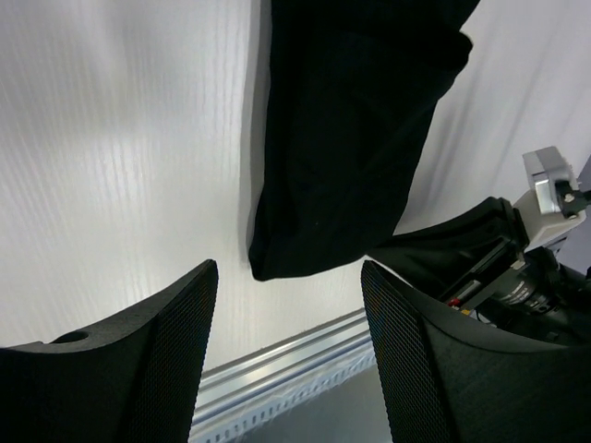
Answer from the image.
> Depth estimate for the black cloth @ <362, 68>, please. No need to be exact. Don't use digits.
Twenty-three centimetres
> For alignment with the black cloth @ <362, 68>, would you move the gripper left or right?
Right
